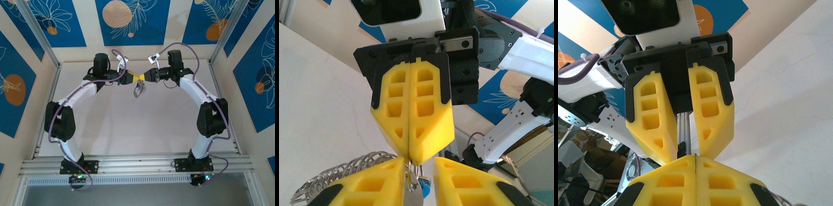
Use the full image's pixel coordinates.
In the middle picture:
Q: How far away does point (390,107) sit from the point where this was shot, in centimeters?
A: 10.7 cm
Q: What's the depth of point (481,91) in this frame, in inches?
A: 29.4 in
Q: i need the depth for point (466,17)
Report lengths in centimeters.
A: 18.6 cm
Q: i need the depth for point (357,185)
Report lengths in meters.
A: 0.066 m
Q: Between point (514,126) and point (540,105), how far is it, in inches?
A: 3.2 in
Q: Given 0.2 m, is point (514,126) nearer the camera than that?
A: no
